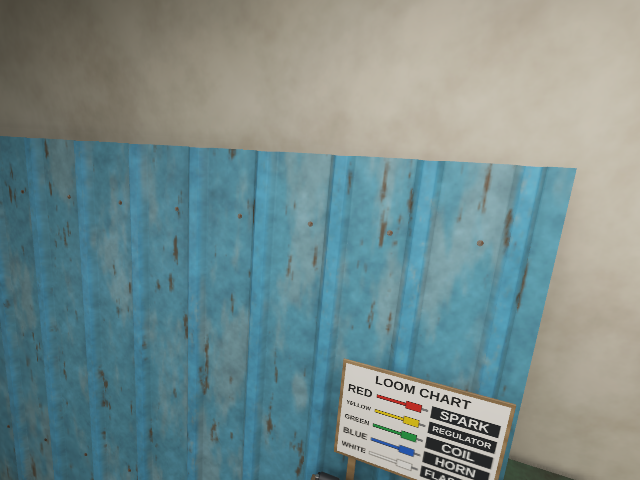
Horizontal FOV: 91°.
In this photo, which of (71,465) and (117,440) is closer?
(117,440)

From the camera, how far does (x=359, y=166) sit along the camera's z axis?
87.0 centimetres

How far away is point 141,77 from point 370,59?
838 millimetres

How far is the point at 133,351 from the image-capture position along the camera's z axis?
1.200 meters

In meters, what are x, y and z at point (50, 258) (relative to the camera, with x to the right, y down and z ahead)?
(-1.054, 0.072, 1.232)

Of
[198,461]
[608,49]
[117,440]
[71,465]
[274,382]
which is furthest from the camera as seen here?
[71,465]

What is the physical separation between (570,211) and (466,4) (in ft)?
1.919

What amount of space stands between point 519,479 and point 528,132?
109.6cm

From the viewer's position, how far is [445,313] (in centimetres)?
87.4

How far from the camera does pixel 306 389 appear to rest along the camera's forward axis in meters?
1.029

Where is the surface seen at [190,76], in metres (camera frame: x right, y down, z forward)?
(-0.443, -0.559, 1.077)

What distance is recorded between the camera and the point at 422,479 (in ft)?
2.915

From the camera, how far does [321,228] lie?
92.7 centimetres

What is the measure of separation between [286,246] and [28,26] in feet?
4.574

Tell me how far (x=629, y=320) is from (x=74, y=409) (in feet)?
6.596

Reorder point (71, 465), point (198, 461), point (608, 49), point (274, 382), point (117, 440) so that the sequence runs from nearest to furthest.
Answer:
point (608, 49) → point (274, 382) → point (198, 461) → point (117, 440) → point (71, 465)

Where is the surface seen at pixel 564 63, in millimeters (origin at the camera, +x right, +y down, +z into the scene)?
(574, -414, 740)

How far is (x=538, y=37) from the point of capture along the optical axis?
742mm

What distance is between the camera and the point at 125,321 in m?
1.185

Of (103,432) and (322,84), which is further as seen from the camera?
(103,432)

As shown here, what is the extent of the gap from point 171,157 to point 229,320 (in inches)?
22.35

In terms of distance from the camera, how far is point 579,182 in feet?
2.624

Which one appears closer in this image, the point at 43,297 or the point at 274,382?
the point at 274,382
